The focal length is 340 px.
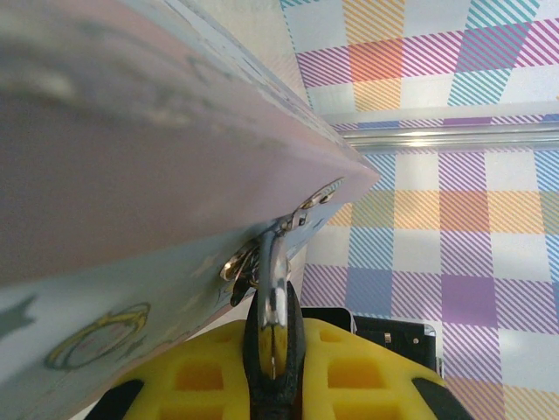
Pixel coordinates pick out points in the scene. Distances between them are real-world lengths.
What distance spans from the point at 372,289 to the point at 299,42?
0.472 metres

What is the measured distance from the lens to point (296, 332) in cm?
7.3

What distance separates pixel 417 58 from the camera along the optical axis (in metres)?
0.568

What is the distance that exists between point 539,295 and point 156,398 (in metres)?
0.727

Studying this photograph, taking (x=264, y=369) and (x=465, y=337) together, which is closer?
(x=264, y=369)

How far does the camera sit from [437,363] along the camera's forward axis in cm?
44.4

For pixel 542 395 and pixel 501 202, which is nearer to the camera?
pixel 542 395

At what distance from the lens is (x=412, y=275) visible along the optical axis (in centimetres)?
66.3

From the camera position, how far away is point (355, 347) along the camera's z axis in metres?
0.074

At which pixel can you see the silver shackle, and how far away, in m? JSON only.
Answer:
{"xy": [278, 279], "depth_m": 0.075}

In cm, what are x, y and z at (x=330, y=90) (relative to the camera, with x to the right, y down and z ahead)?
(10.9, -23.4, 66.6)

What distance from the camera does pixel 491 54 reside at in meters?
0.544

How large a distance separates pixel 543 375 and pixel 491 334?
0.284ft

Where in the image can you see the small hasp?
(314, 198)

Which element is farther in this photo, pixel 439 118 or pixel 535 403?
pixel 439 118

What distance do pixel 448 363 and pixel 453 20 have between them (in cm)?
55.2

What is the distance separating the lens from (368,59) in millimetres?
584

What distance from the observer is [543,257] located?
61.2 centimetres

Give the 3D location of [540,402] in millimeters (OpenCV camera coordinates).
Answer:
(417, 299, 535)
